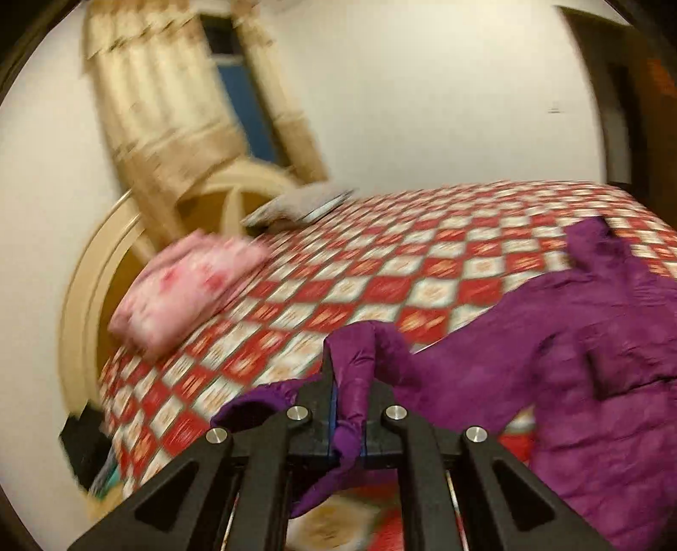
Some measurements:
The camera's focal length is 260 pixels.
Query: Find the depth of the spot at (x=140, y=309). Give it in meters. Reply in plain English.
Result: Roughly 0.551 m.
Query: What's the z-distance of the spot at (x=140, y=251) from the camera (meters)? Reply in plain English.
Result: Close to 0.864 m.
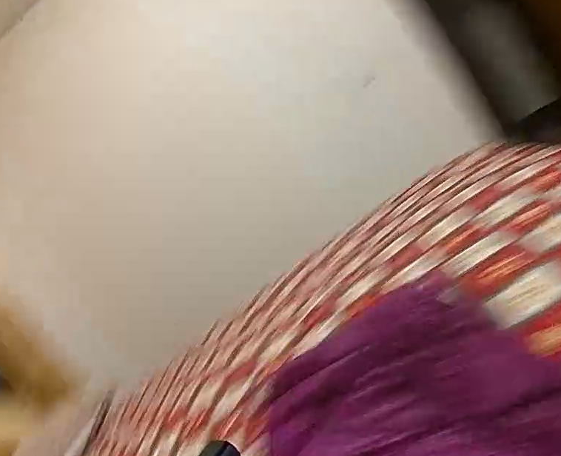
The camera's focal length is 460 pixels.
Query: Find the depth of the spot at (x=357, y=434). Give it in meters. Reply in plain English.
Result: Roughly 0.396 m.
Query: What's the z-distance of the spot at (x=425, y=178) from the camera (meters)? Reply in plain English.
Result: Close to 1.318 m.
